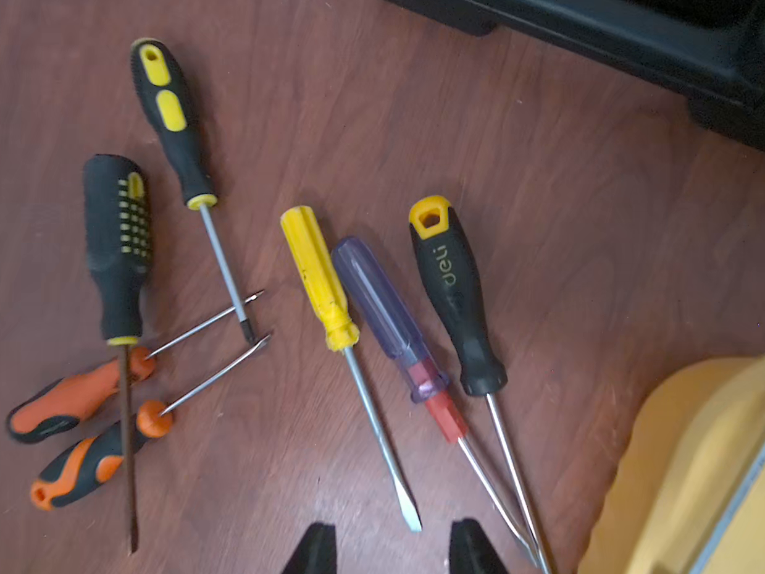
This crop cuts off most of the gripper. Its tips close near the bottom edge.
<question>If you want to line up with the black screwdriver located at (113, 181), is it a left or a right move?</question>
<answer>Left, no doubt.</answer>
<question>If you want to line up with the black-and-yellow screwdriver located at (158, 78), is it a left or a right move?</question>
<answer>Left, no doubt.</answer>
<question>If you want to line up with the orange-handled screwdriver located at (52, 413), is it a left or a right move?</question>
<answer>Left, no doubt.</answer>
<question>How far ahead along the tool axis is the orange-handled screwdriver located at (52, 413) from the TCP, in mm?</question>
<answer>112 mm.</answer>
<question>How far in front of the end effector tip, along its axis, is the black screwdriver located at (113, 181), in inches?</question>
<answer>About 6.2 in along the axis.</answer>
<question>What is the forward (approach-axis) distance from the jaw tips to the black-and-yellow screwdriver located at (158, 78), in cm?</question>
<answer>Roughly 17.5 cm.</answer>
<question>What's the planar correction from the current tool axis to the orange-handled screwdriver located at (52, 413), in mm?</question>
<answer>Shift 187 mm left and 57 mm down.</answer>
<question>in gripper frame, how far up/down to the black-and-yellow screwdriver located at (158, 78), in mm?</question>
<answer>You'd move 92 mm up.</answer>
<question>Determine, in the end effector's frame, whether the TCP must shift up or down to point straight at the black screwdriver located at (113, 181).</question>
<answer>It's up in the gripper's frame.</answer>
